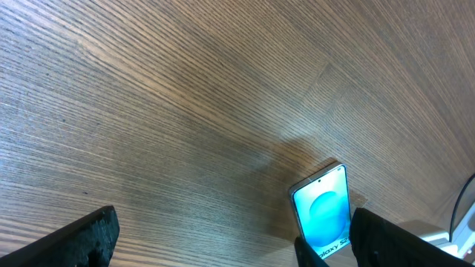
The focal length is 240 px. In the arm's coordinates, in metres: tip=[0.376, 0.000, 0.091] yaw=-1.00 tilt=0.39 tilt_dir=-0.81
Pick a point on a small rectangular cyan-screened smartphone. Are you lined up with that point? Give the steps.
Small rectangular cyan-screened smartphone: pixel (319, 193)
Spot straight below the gripper: (185, 129)
Gap right in the picture ≈ 0.139 m
Gap up in the picture ≈ -0.091 m
Picture right, in the arm's axes = (cos(yaw), sin(yaw)) = (cos(-1.00), sin(-1.00)) = (0.540, -0.841)
Picture up, in the arm's axes = (-sin(yaw), cos(yaw)) = (0.841, 0.540)
Move = gap right × picture right + gap up × picture up = 0.139 × (0.540, -0.841) + (-0.091) × (0.841, 0.540) = (-0.001, -0.166) m
New position = tip + move = (0.376, 0.000) + (-0.001, -0.166) = (0.375, -0.166) m
Distance to move = √((-0.001)² + (-0.166)²) = 0.166 m
Lined up (within 0.02 m)? 0.166 ≥ 0.02, so no
